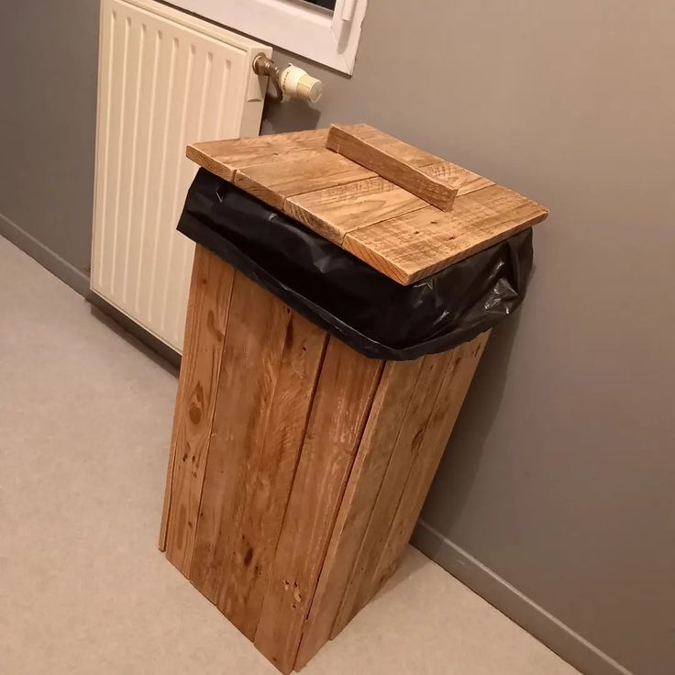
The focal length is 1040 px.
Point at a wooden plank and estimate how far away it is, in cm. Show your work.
Position in the image: (237, 426)
Endpoints: (206, 596), (261, 288)
Apparent size = sqrt((261 - 206)^2 + (596 - 288)^2) = 313 px
True size: about 46.0 cm
Depth = focal length * true size / apparent size = 1040 * 46.0 / 313 = 152.8 cm
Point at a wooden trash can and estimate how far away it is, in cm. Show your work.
Position in the image: (310, 400)
Endpoints: (259, 649), (380, 132)
Apparent size = sqrt((380 - 259)^2 + (649 - 132)^2) = 531 px
True size: about 76.1 cm
Depth = focal length * true size / apparent size = 1040 * 76.1 / 531 = 149.0 cm
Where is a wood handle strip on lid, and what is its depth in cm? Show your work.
Position in the image: (390, 163)
Endpoints: (330, 128), (453, 201)
Apparent size = sqrt((453 - 330)^2 + (201 - 128)^2) = 143 px
True size: about 20.0 cm
Depth = focal length * true size / apparent size = 1040 * 20.0 / 143 = 145.5 cm
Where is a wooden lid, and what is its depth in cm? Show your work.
Position in the image: (374, 196)
Endpoints: (187, 149), (539, 221)
Apparent size = sqrt((539 - 187)^2 + (221 - 149)^2) = 359 px
True size: about 48.3 cm
Depth = focal length * true size / apparent size = 1040 * 48.3 / 359 = 139.9 cm
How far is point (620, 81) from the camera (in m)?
1.436
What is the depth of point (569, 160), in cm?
150.9
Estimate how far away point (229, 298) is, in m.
1.468
